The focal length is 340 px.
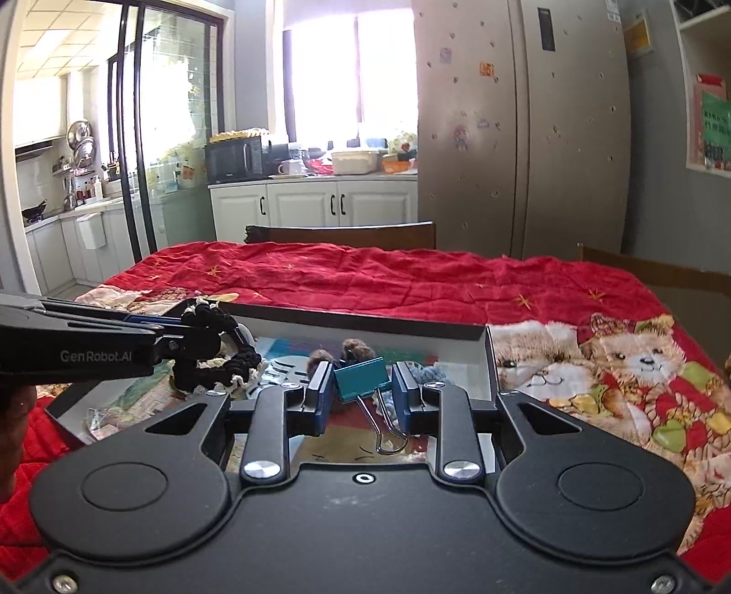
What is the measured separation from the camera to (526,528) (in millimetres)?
38

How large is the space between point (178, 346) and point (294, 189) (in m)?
1.807

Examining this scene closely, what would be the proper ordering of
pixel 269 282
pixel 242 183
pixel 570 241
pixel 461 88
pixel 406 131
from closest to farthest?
pixel 269 282, pixel 461 88, pixel 570 241, pixel 406 131, pixel 242 183

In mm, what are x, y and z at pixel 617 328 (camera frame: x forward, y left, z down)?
(311, -293, 47)

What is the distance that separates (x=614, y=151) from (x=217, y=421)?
1513 mm

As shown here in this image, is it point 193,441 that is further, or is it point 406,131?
point 406,131

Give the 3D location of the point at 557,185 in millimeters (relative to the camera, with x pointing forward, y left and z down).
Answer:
(1138, -759, -402)

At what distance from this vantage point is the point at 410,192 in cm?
167.5

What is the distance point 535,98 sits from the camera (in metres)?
1.035

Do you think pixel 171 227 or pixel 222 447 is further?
pixel 171 227

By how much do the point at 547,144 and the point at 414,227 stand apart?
0.827 meters

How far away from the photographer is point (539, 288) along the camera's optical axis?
1.386ft

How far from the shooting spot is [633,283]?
1.344 feet

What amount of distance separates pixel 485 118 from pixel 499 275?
3.125 feet

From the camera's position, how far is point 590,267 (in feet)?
1.570

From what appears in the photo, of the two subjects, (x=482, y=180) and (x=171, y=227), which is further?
(x=171, y=227)

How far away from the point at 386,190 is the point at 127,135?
1485 mm

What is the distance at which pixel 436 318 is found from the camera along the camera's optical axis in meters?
0.368

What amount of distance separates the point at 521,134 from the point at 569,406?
120.8 cm

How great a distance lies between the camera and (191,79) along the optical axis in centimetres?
180.3

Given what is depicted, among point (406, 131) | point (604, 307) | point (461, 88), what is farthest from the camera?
point (406, 131)

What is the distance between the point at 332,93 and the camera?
202.1cm

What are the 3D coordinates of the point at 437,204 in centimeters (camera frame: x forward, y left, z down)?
(131.6, -29.4, -33.6)
